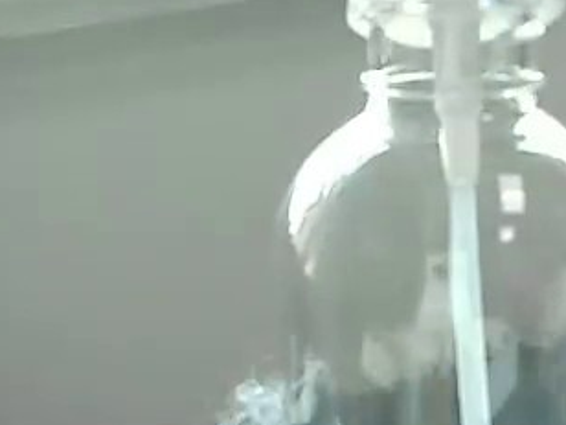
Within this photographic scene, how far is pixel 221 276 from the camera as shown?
474mm

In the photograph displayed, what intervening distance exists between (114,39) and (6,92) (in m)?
0.060

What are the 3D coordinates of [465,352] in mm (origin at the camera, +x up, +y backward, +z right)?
(-17, -97, 22)

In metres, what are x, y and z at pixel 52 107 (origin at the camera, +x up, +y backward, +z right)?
(0.053, -0.444, -0.117)

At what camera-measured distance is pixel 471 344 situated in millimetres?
97

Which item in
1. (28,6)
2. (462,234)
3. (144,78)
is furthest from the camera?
(144,78)

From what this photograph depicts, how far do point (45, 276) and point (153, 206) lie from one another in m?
0.069

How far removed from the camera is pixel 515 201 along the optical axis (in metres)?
0.098

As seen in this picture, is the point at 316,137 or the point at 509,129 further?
the point at 316,137

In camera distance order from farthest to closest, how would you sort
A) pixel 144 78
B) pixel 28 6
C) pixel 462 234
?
pixel 144 78, pixel 28 6, pixel 462 234

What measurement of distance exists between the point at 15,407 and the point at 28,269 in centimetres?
7.9

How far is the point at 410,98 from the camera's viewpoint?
9.9 cm

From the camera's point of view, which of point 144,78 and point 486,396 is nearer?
point 486,396

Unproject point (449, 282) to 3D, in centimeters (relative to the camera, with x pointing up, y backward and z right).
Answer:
(-0.8, -9.7, 2.0)

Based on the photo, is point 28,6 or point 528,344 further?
point 28,6

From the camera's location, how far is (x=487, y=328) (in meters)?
0.097

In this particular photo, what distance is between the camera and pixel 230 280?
47.6 centimetres

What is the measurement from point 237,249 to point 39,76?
0.444 ft

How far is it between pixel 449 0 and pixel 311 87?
0.370 meters

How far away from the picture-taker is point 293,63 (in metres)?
0.458

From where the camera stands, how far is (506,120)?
0.319ft

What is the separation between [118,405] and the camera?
1.572 ft

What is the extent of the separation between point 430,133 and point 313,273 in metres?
0.023
